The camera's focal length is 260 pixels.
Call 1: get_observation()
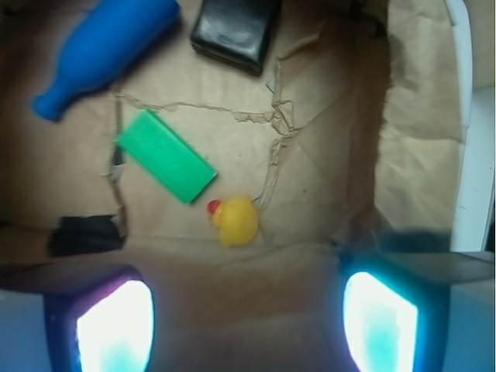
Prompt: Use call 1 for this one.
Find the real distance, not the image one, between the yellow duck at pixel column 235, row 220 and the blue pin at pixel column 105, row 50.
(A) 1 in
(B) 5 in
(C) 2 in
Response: B

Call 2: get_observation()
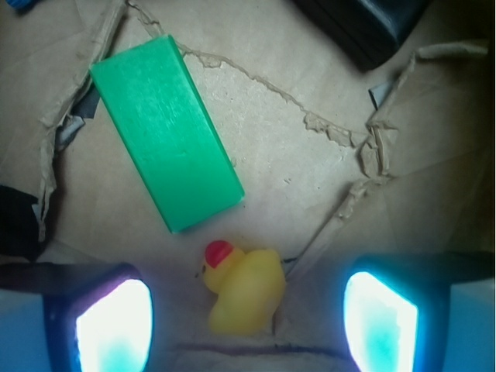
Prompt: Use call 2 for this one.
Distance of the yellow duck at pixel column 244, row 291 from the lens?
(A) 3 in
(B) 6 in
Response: A

